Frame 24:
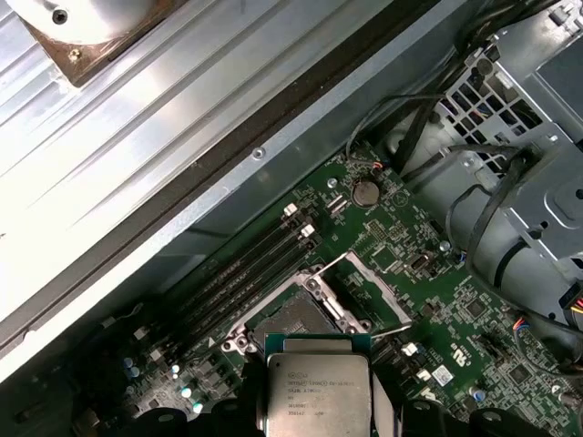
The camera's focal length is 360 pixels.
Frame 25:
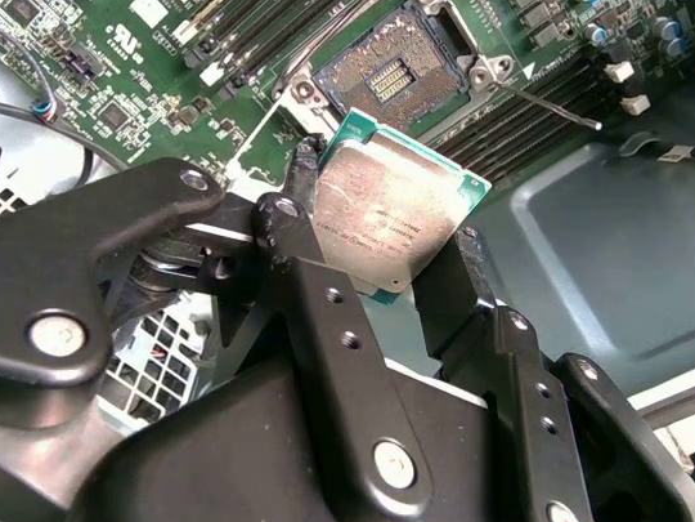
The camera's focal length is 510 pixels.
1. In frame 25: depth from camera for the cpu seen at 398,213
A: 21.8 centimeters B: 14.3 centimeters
B
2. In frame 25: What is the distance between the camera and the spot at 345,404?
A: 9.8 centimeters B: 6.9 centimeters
B
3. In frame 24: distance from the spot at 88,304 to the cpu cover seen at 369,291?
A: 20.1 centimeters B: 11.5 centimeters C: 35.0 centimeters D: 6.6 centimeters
A
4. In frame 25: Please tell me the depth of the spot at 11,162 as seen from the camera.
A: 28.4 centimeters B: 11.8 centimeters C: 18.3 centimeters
A
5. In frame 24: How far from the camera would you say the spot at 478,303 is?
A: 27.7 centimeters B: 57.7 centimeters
A
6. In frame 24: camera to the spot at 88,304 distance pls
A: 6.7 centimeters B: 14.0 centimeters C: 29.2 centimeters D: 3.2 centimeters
B
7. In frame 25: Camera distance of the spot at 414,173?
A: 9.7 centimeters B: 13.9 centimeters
B
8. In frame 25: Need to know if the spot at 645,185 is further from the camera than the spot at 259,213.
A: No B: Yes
B
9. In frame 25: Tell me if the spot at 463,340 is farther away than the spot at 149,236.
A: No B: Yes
B
